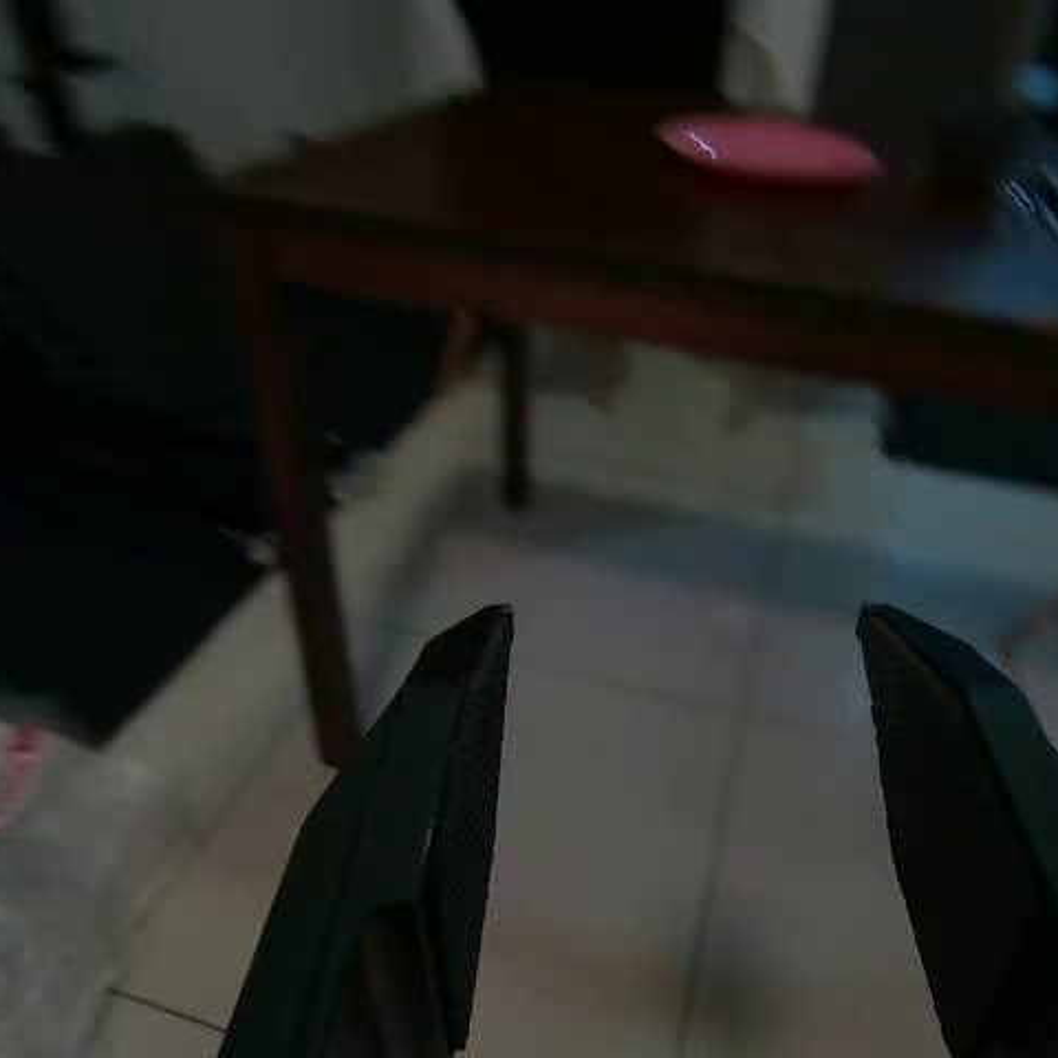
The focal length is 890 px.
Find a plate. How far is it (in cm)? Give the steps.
Position in the image: (770, 148)
Endpoints: (660, 139), (880, 163)
Size in the image = √((880 - 660)² + (163 - 139)²) = 221 px
Physical size ≈ 21.3 cm
Depth = focal length · physical size / size in the image = 890 · 21.3 / 221 = 85.8 cm
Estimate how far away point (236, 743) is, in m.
1.02
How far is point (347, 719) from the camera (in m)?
0.97
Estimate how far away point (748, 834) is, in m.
0.98
